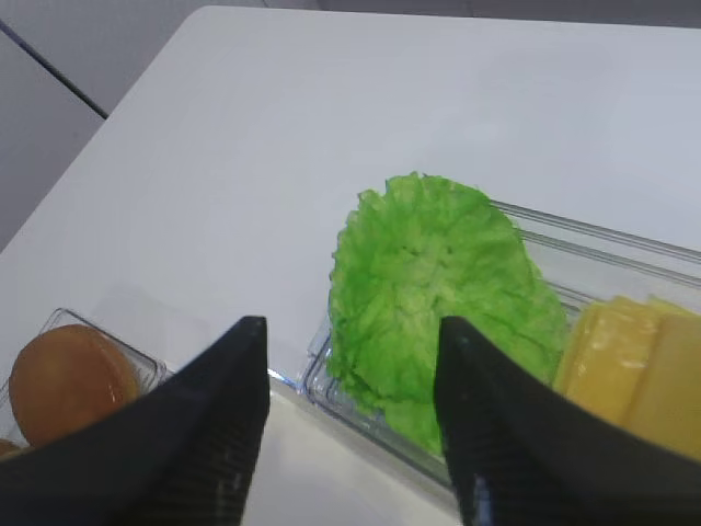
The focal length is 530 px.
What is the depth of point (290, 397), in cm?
34.7
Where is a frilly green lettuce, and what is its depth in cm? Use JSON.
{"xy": [437, 285], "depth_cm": 28.4}
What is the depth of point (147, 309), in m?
0.45
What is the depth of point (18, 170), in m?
0.87
